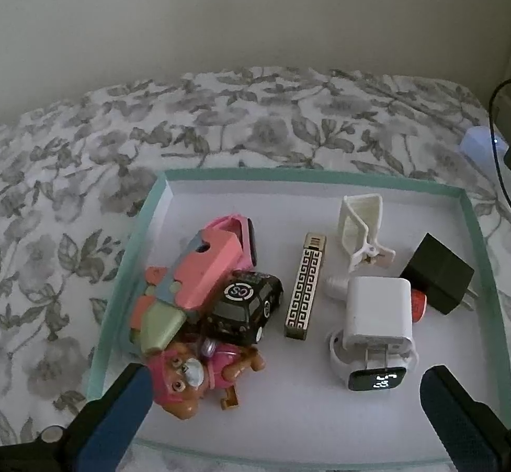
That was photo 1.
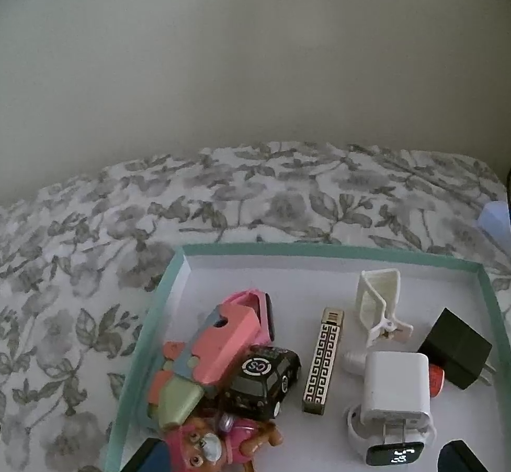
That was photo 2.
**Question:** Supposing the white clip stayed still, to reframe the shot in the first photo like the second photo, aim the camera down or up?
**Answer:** Up.

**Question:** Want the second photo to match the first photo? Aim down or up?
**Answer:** Down.

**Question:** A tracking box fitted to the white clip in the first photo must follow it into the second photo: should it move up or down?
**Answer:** Down.

